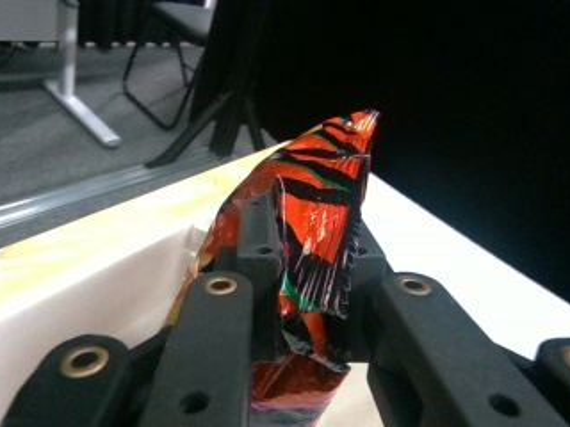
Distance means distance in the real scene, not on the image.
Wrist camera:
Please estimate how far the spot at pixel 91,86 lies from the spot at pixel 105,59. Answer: About 35 centimetres
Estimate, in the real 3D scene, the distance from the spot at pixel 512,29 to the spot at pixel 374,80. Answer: About 39 centimetres
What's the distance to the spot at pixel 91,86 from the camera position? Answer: About 174 centimetres
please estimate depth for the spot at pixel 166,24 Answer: About 156 centimetres
